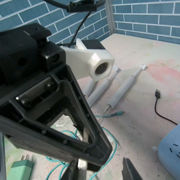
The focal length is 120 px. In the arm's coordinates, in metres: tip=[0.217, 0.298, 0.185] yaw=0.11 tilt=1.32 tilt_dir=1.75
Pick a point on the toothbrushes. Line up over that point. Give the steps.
Toothbrushes: pixel (122, 87)
Where the gripper would land: (97, 163)
Error right in the picture ~ 0.042 m
Error up in the picture ~ 0.275 m
Picture right, in the arm's axes = (cos(yaw), sin(yaw)) = (cos(0.11), sin(0.11)) = (0.994, 0.110)
Picture up, in the arm's axes = (-sin(yaw), cos(yaw)) = (-0.110, 0.994)
Move = error right * picture right + error up * picture up = 0.042 * (0.994, 0.110) + 0.275 * (-0.110, 0.994) = (0.011, 0.278) m
New position = tip + move = (0.217, 0.298) + (0.011, 0.278) = (0.228, 0.576) m
Distance to move = sqrt(0.011**2 + 0.278**2) = 0.278 m
Already lined up (within 0.02 m)? 0.278 >= 0.02, so no
